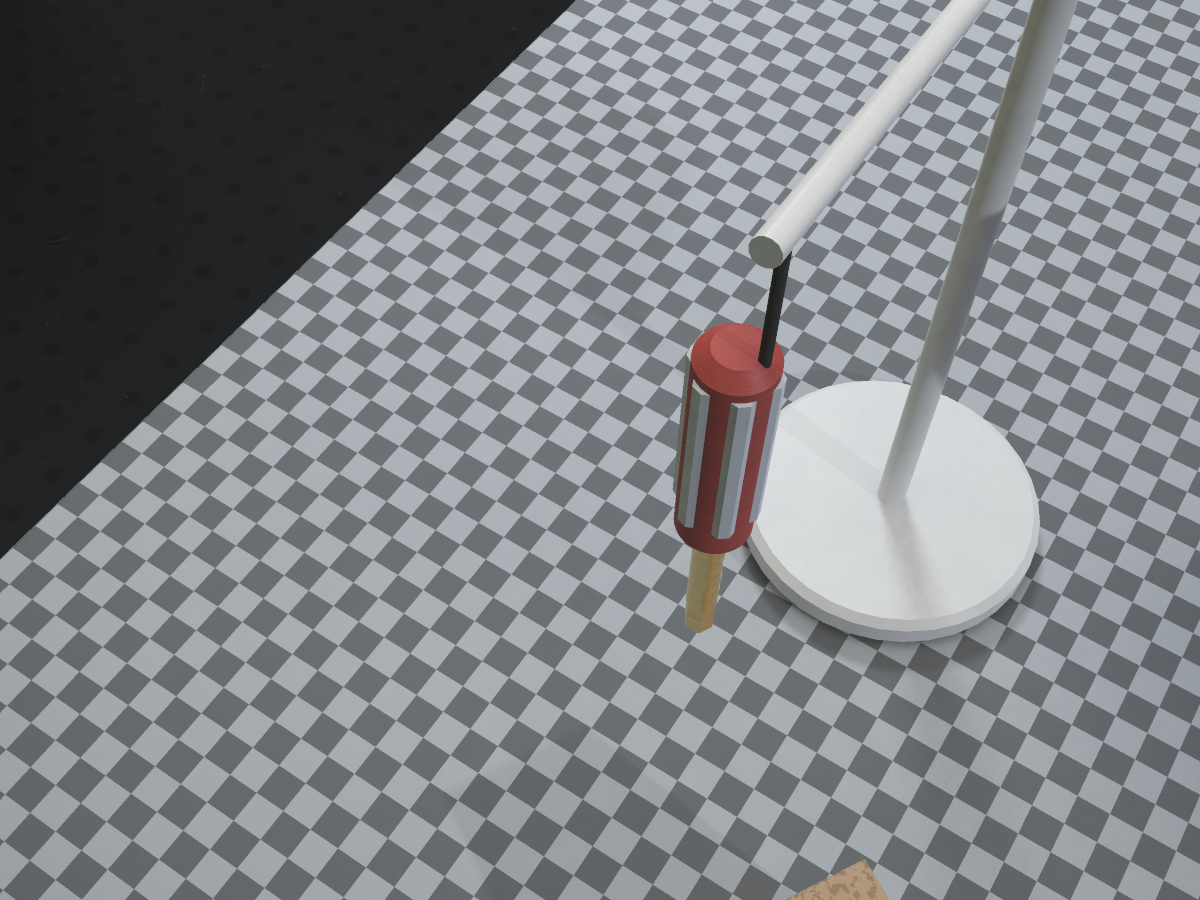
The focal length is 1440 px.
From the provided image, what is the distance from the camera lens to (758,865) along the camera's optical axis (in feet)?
1.55

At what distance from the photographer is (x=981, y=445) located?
55.3 centimetres

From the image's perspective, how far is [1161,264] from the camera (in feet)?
2.06

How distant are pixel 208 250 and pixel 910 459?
51.00 inches

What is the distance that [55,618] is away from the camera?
52.1cm

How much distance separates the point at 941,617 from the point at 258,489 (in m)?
0.26

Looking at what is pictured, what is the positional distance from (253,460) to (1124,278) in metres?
0.37

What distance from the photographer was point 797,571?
0.52 m

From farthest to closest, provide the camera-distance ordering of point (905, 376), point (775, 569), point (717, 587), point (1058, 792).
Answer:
point (905, 376), point (775, 569), point (1058, 792), point (717, 587)

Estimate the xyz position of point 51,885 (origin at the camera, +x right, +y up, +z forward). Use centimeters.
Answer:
(-17.7, -14.0, 46.6)

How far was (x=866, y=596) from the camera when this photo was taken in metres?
0.52

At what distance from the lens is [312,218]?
1.69m

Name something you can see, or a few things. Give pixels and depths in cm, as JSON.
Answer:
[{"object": "screwdriver", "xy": [723, 453], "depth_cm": 25.1}]

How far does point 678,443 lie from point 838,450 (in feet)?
0.97

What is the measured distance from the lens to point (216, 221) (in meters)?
1.68

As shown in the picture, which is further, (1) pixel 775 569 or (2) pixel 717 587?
(1) pixel 775 569

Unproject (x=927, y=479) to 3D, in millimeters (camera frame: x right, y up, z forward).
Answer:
(123, -11, 544)

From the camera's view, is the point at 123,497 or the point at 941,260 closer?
the point at 123,497
